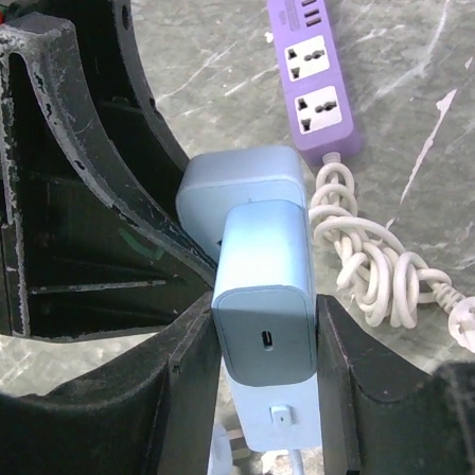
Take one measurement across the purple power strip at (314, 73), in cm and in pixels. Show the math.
Real span ≈ 4.9 cm
Edges: (281, 82), (339, 67)
Span in the image = √((339 − 281)² + (82 − 67)²) = 60 px
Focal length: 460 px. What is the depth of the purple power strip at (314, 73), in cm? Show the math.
Distance = focal length × real span / span in the image = 460 × 4.9 / 60 = 37.6 cm
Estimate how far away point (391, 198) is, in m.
0.356
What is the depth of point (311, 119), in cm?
36.0
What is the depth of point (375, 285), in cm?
30.0
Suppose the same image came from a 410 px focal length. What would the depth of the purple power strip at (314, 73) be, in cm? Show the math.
Distance = focal length × real span / span in the image = 410 × 4.9 / 60 = 33.5 cm
